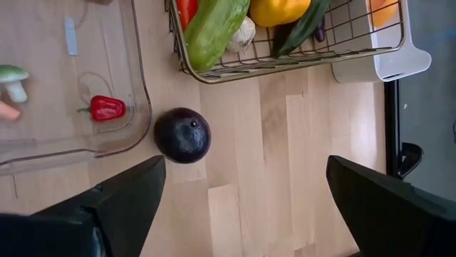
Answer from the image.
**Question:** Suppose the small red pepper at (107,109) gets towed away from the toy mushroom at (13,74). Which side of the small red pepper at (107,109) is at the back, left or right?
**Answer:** Left

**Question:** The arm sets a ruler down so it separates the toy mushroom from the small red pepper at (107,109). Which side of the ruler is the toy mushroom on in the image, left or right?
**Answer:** Left

